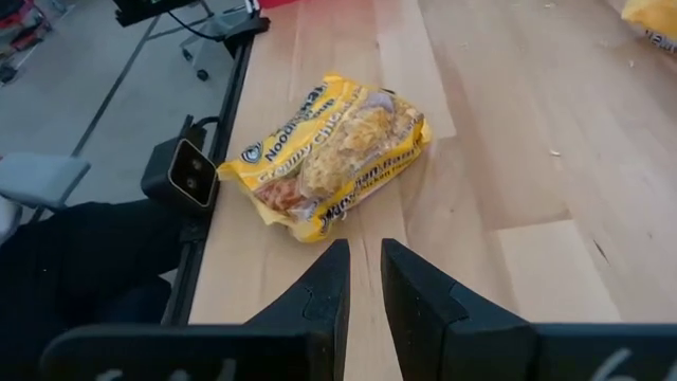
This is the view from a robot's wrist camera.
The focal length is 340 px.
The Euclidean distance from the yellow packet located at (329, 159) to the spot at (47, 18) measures 485.3 cm.
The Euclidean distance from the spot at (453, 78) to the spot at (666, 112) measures 13.5 cm.
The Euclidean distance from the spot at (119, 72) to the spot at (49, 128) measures 60.7 cm.
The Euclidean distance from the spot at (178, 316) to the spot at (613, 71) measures 34.3 cm.
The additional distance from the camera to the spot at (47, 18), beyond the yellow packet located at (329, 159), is 334.8 cm.
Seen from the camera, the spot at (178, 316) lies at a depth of 23.2 cm.
